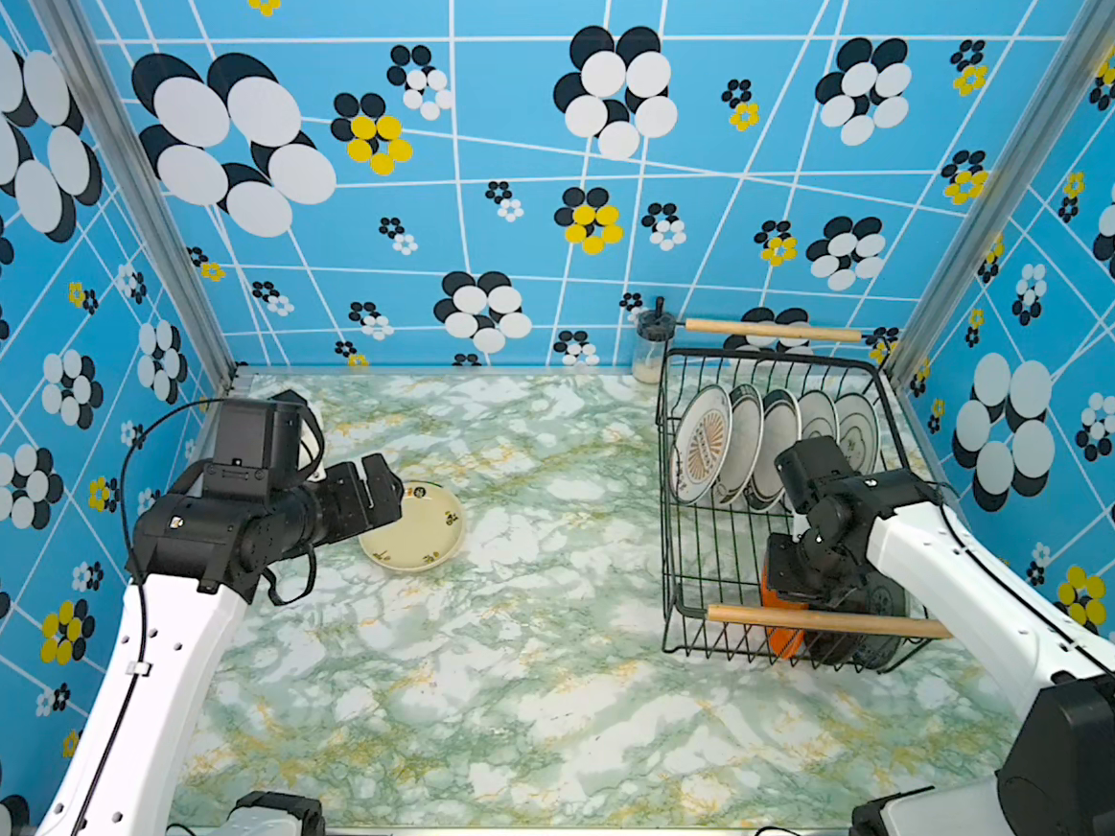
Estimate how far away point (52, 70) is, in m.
0.83
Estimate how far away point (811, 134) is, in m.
0.95
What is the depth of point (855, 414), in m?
1.00
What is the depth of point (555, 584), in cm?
97.5
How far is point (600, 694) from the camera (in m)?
0.88
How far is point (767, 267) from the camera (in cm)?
111.3
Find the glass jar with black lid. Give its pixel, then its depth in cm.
(656, 325), 115.3 cm
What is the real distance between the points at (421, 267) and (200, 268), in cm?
34.5
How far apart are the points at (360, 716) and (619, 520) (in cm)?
44.5
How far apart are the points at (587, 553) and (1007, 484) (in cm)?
60.1
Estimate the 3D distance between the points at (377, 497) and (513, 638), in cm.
36.8
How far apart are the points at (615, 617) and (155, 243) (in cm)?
84.5
